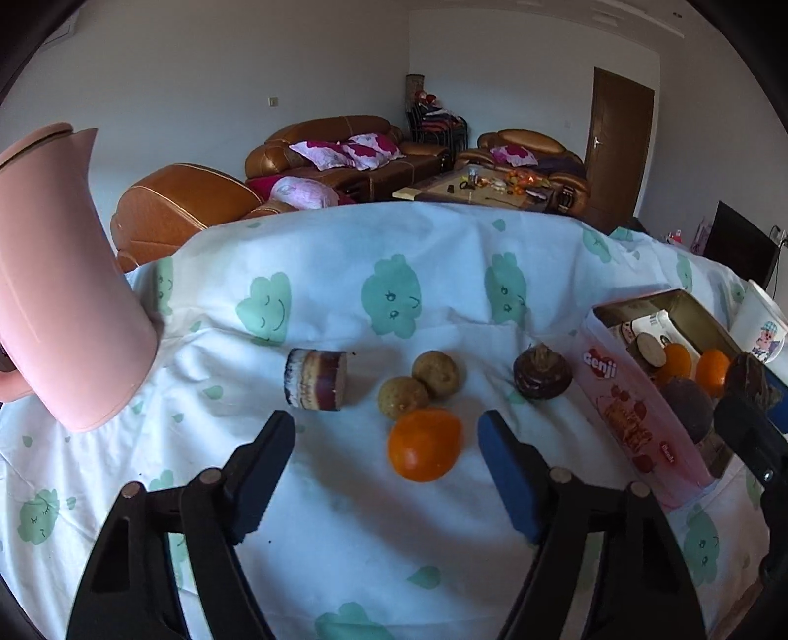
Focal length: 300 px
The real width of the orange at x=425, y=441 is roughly 3.4 centimeters.
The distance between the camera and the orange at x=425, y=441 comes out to 12.8 centimeters.
